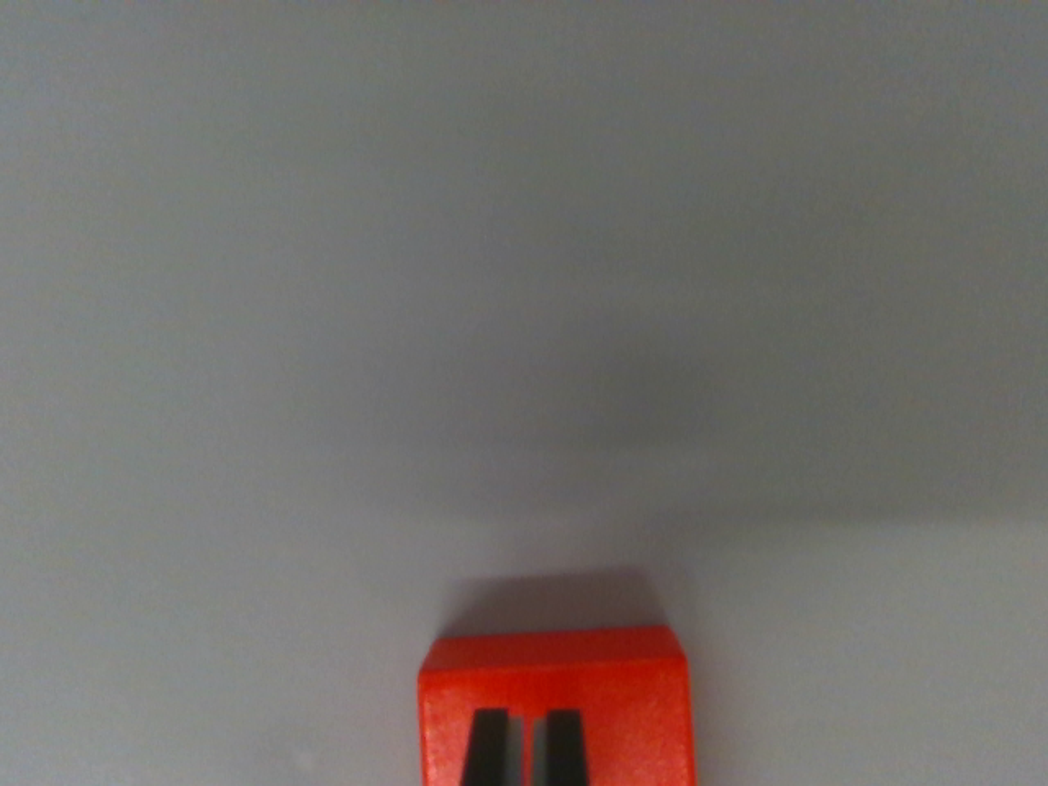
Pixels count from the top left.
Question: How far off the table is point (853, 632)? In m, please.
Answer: 0.000 meters

